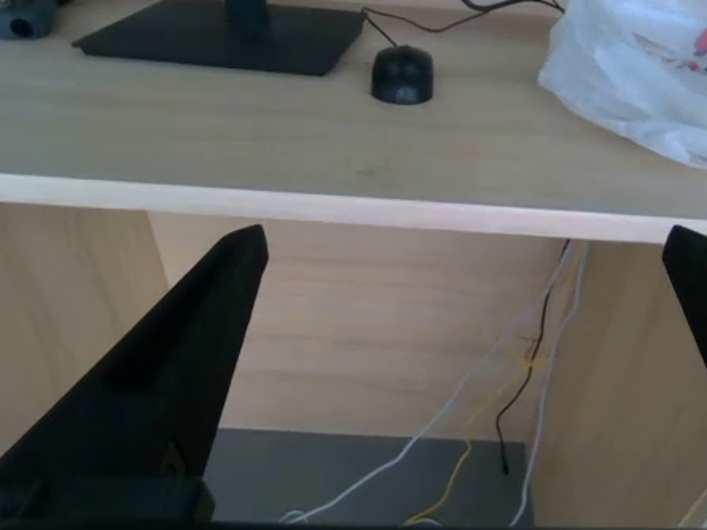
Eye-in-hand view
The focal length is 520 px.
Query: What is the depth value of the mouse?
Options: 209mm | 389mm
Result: 389mm
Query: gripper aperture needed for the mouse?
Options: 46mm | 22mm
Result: 46mm
